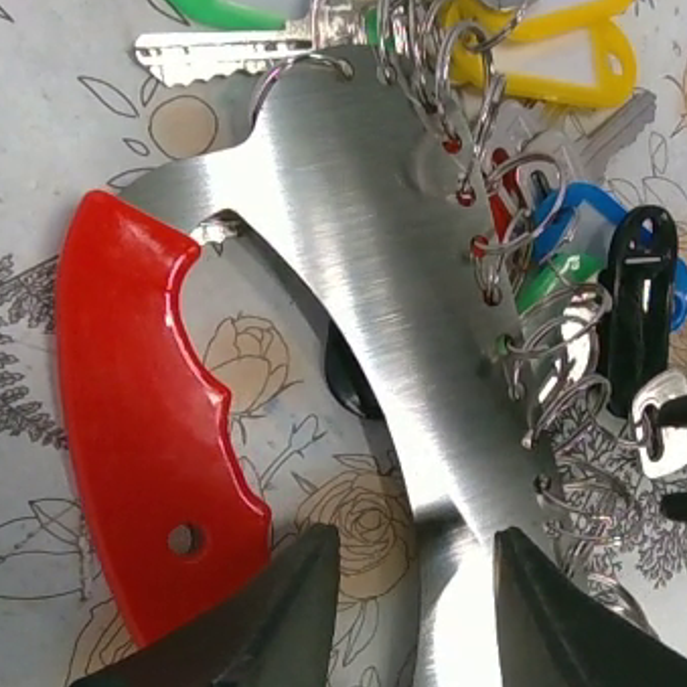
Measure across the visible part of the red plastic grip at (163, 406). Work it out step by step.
Real size ~ 2.7 cm
Opposite edges: (67, 432), (228, 390)
Apparent size = sqrt((228 - 67)**2 + (432 - 390)**2) = 166 px
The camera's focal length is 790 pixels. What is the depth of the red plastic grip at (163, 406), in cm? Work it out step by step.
Depth = focal length * real size / apparent size = 790 * 2.7 / 166 = 12.8 cm
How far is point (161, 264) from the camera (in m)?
0.132
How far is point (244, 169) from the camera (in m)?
0.140
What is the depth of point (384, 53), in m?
0.150
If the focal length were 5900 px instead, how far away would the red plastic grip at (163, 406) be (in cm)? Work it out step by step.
Depth = focal length * real size / apparent size = 5900 * 2.7 / 166 = 96.0 cm
